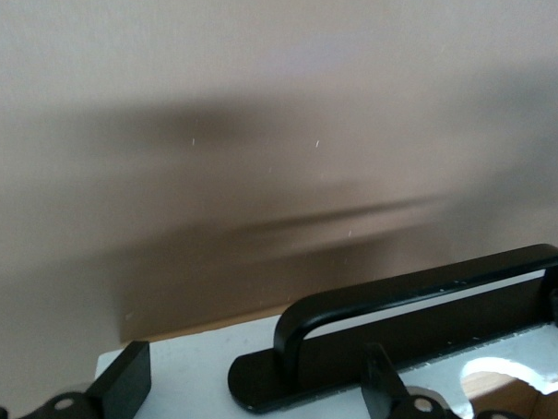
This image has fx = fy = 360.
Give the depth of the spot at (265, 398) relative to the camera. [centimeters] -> 15.6 cm
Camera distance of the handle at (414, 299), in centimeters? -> 16.9 cm
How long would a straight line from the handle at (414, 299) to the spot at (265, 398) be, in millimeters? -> 83 mm
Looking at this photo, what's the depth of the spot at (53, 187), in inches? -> 9.2 in
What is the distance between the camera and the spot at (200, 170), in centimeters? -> 26.3 cm
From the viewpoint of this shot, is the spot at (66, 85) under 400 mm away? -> yep
